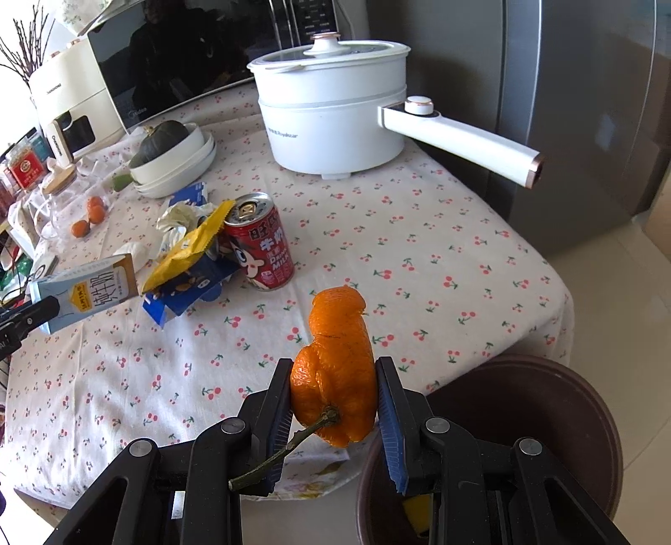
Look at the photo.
If this photo were printed mirror-reversed across a two-page spread, which page would the round trash bin located at (511, 398) be on, left or right?
left

Compared with the spot now at the image centre, does the round trash bin located at (511, 398) slip out of the picture later or earlier when the camera turns right?
later

